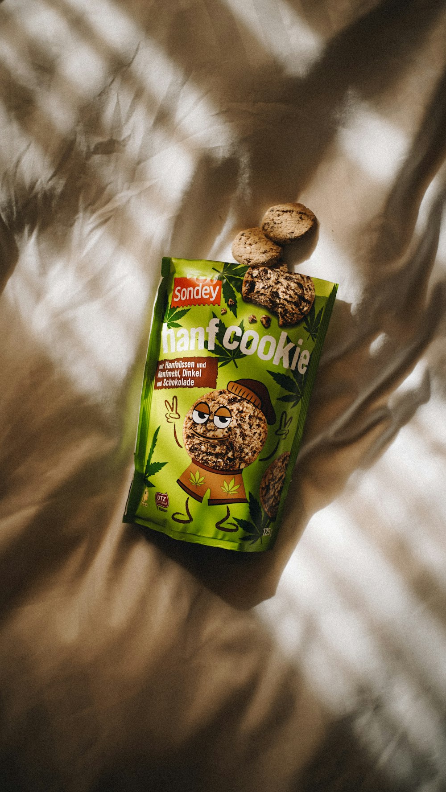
Question: camera to the cookie package at column 226, row 400 distance pls
Roughly is fine. Answer in a sentence.
Answer: From the lens, the cookie package at column 226, row 400 is about 45cm away.

Question: What's the depth of the spot at column 205, row 645 in this frame? Roughly is fine. Answer in a sentence.
Answer: From where the picture was taken, the spot at column 205, row 645 is about 49cm away.

Question: How far is the spot at column 5, row 126 from where the picture was taken? Roughly is fine. Tell me briefly.
Answer: The spot at column 5, row 126 sits 50cm from the camera.

Question: What is the true 3D distance from the spot at column 205, row 645 to the cookie package at column 226, row 400? Roughly is fine. Answer in a sentence.
Answer: The direct distance between the spot at column 205, row 645 and the cookie package at column 226, row 400 works out to 20cm.

Question: How much is the distance from the spot at column 55, row 336 to the spot at column 5, row 15? Roughly is fine. Answer in a sentence.
Answer: distance from the spot at column 55, row 336 to the spot at column 5, row 15 is roughly 27cm

Question: I'd like the distance from the camera to the spot at column 5, row 15. Roughly is fine. Answer in a sentence.
Answer: From the look of it, the spot at column 5, row 15 is 49cm from the camera.

Question: How far is the spot at column 55, row 336 from me, looking through this camera? Roughly is fine. Answer in a sentence.
Answer: From the viewpoint of this photo, the spot at column 55, row 336 is 51cm away.

